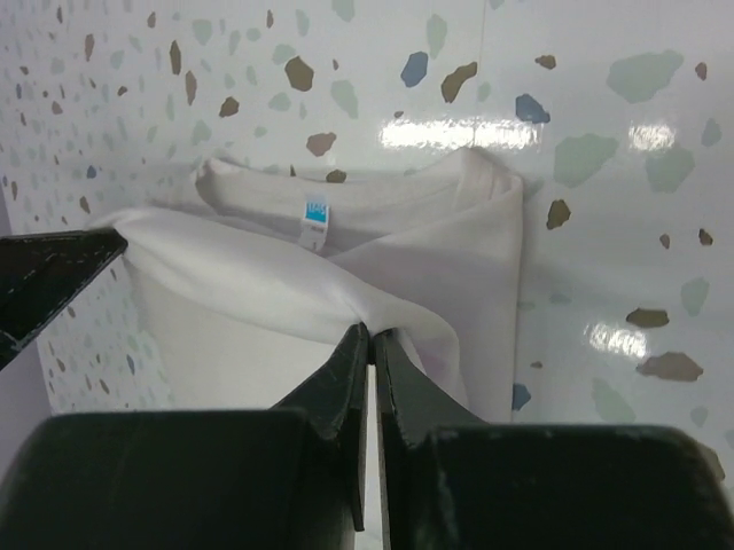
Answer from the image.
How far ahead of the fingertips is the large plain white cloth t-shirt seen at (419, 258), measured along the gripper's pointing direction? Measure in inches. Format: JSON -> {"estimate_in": 2.3}
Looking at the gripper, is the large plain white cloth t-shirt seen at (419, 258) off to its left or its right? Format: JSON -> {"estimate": "right"}
